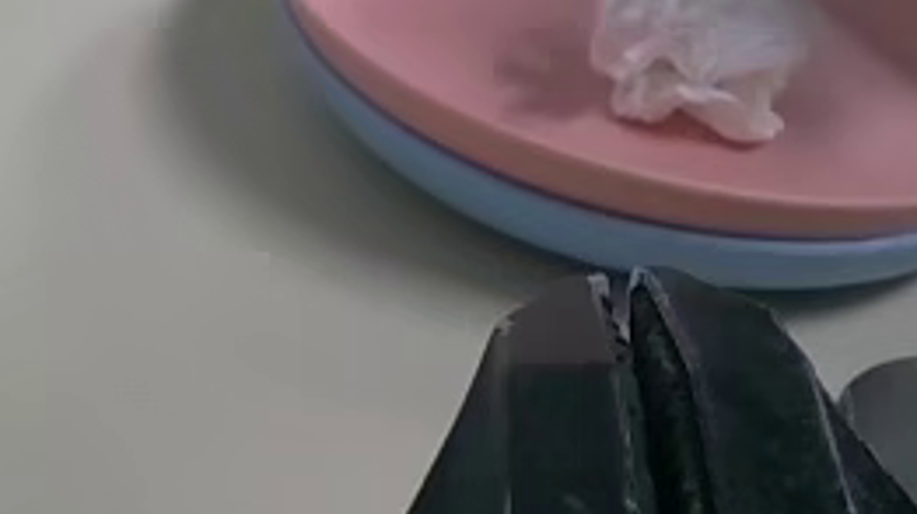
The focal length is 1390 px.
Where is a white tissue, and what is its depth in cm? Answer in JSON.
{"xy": [691, 40], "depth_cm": 30.9}
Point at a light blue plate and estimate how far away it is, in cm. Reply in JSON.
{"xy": [600, 239], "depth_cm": 25.9}
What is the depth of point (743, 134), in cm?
31.0
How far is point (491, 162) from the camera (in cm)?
25.8
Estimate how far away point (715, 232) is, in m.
0.255
